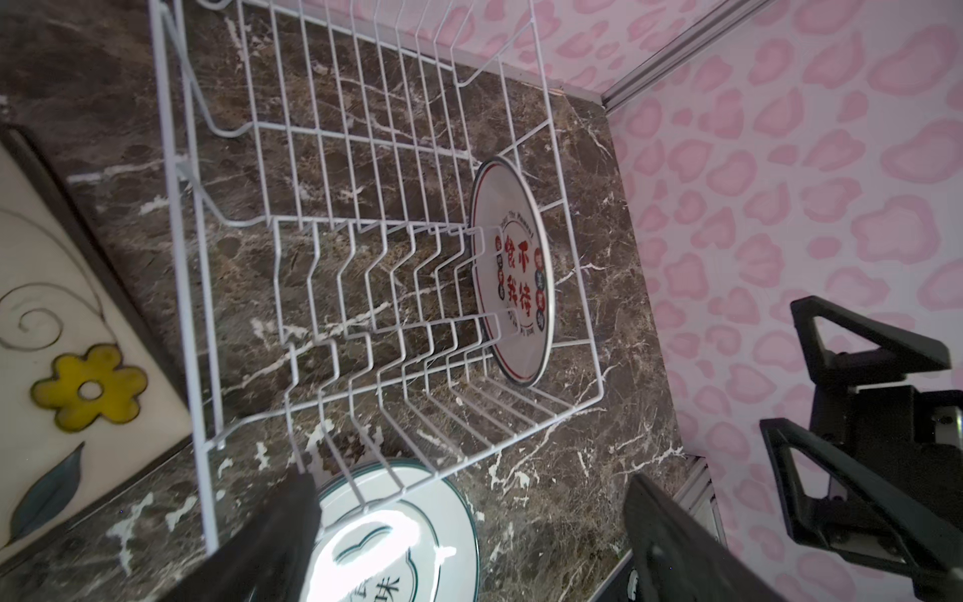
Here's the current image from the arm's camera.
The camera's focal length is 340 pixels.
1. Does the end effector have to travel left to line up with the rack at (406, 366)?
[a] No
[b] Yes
b
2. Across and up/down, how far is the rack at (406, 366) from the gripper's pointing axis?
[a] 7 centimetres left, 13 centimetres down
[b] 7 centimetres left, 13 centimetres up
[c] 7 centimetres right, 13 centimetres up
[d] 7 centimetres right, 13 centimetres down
a
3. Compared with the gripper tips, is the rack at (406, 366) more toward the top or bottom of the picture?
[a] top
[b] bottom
a
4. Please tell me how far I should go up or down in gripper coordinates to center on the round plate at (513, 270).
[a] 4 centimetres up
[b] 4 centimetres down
b
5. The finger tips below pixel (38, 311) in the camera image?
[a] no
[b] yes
b
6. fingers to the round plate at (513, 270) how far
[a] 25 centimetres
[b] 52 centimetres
a
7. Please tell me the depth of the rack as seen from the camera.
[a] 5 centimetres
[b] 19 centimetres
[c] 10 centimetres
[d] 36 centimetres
d
